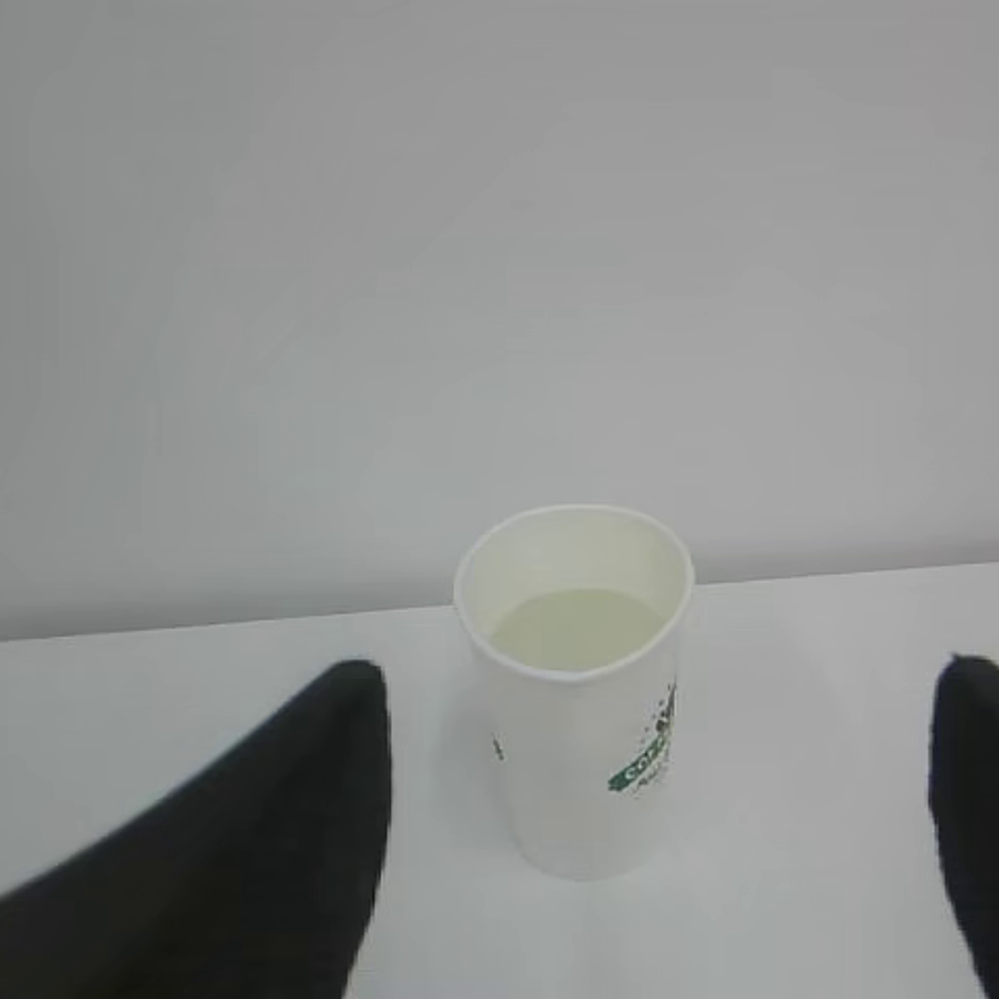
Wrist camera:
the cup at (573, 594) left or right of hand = left
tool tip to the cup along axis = 9.7 inches
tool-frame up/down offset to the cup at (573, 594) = down by 4.5 inches
